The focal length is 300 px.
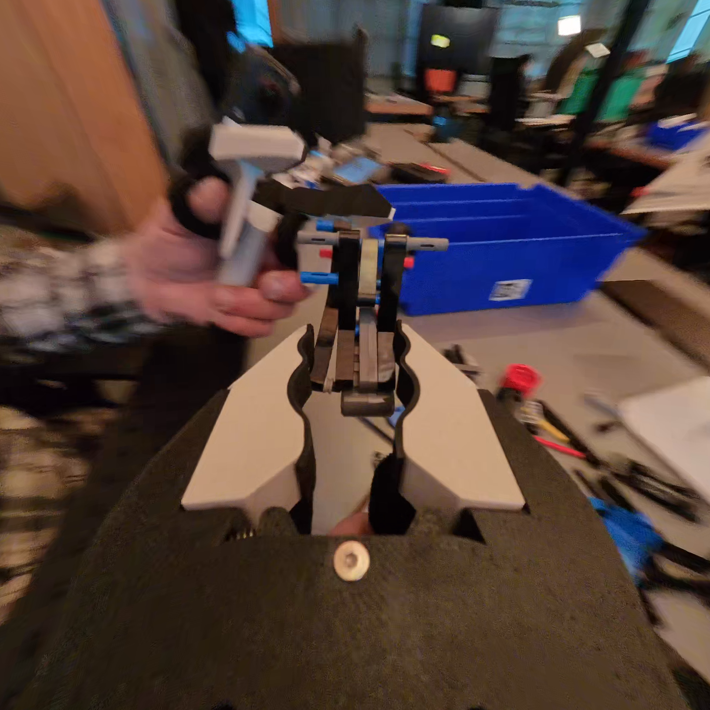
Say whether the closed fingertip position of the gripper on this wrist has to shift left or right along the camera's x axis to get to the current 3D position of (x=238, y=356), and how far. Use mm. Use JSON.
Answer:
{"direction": "left", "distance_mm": 123}

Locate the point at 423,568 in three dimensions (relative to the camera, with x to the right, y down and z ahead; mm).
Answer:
(11, 35, 49)

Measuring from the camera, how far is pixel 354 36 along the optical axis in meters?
0.78

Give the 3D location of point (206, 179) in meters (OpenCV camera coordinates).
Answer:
(-0.083, -0.098, 0.167)

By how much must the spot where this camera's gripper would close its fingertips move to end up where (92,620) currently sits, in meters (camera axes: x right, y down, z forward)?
(-0.041, 0.056, -0.107)

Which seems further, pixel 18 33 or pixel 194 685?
pixel 18 33

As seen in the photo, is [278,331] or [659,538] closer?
[659,538]

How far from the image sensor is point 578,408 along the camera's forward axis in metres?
0.29

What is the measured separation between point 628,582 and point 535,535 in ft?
0.05

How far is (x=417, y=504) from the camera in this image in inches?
2.94

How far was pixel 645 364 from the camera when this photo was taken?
341 millimetres

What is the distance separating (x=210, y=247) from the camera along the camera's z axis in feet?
0.67

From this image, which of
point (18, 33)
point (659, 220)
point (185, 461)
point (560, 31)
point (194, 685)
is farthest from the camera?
point (560, 31)

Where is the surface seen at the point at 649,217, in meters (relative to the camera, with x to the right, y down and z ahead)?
(2.307, -1.077, 2.330)

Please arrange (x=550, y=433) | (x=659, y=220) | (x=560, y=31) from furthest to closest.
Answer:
(x=560, y=31) → (x=659, y=220) → (x=550, y=433)

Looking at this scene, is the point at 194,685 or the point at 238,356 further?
the point at 238,356

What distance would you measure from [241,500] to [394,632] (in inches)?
1.45

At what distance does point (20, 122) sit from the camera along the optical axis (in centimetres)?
39.3

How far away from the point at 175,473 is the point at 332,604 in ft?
0.15

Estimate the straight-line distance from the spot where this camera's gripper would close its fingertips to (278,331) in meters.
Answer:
0.23

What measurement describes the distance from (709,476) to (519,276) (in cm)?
25.0

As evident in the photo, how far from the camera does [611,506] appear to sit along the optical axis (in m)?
0.21

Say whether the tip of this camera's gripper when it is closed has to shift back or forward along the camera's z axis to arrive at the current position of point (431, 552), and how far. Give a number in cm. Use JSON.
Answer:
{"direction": "back", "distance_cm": 10.2}

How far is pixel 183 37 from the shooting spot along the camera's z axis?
1901mm

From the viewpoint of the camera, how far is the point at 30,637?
0.15 m

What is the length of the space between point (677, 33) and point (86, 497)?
674.1 centimetres

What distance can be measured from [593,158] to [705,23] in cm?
416.5
